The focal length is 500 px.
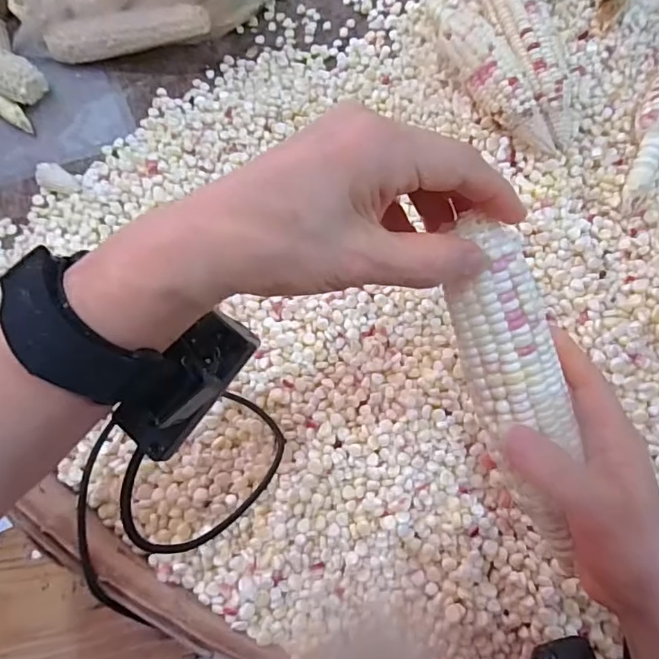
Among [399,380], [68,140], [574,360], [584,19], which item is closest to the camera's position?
[574,360]

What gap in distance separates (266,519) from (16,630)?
22.9 cm

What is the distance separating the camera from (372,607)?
13.01 inches

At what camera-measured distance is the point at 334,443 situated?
0.38m

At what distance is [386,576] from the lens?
34.4cm

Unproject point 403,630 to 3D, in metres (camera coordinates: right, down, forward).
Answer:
(0.051, 0.203, 0.322)

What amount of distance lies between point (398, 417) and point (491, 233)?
0.20 meters

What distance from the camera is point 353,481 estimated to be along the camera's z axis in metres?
0.36

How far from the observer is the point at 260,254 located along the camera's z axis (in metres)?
0.17

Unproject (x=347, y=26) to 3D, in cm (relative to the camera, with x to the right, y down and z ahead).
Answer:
(2.2, -31.4, 53.3)

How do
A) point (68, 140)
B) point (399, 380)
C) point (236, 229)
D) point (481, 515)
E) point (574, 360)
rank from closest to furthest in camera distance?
point (236, 229), point (574, 360), point (481, 515), point (399, 380), point (68, 140)

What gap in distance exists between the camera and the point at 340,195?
0.547 ft

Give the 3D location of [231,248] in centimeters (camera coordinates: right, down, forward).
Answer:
(-3.1, -2.6, 17.3)

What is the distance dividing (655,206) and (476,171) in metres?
0.29

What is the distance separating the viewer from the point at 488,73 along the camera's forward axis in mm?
398

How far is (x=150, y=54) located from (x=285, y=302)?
0.33 m

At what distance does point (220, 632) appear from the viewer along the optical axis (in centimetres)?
32.7

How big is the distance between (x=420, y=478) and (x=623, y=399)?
0.16m

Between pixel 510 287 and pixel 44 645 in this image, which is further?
pixel 44 645

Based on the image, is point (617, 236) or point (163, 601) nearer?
point (163, 601)

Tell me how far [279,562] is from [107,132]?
0.43 metres

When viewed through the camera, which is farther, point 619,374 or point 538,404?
point 619,374

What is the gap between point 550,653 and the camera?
0.815 feet
